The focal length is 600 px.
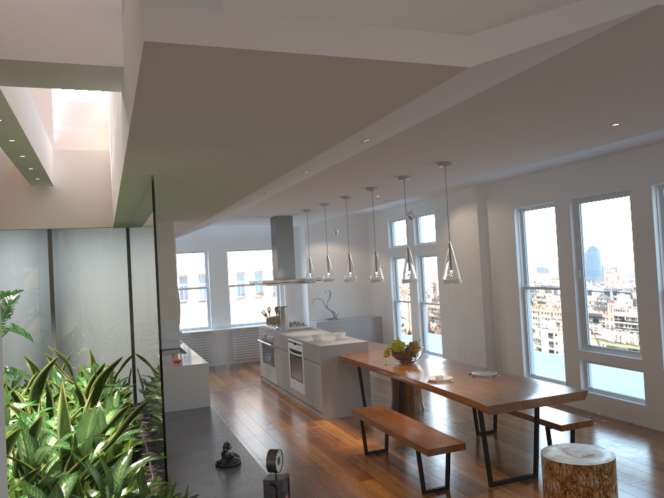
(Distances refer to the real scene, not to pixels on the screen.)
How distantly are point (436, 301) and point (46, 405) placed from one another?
6494 mm

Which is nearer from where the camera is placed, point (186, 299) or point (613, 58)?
point (613, 58)

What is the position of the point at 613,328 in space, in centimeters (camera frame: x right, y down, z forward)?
(294, 84, 627)

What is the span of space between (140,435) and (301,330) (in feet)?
12.0

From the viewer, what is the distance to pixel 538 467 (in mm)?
4686

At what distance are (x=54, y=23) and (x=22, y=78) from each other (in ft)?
1.01

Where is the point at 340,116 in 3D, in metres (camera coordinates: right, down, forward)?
(0.03, -0.48, 2.19)

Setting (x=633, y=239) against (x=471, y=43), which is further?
(x=633, y=239)

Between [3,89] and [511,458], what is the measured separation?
15.2 feet

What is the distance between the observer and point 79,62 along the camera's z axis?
7.83 feet

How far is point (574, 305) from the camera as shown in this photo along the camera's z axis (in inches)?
263

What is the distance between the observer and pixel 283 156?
114 inches

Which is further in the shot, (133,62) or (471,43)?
(133,62)

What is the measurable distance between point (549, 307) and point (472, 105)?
4.68m

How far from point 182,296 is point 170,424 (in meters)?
5.88

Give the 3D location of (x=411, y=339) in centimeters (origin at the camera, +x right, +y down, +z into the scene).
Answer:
(139, 157, 1049)

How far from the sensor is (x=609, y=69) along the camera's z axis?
2.64 metres

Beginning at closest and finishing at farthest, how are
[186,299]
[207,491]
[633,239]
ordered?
[207,491] → [633,239] → [186,299]

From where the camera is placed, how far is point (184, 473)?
4115 millimetres

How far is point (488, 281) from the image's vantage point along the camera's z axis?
8.15m

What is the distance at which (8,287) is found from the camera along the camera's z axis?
6.16 meters

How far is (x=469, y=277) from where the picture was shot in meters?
8.38

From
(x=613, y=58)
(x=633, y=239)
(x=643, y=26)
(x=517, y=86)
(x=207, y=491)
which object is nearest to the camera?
(x=643, y=26)
